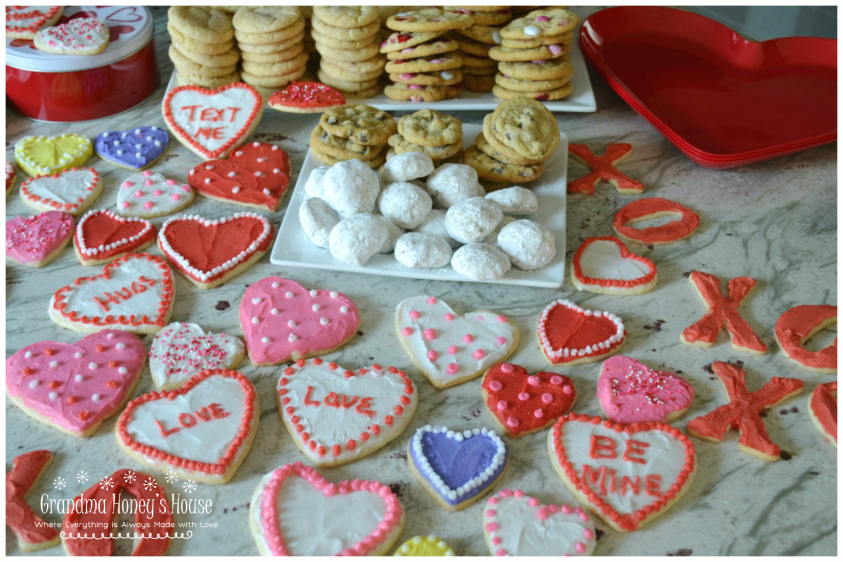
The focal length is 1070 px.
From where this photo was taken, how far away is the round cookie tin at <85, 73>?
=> 877 mm
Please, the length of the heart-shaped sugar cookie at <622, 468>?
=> 90 mm
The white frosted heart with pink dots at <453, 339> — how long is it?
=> 82 mm
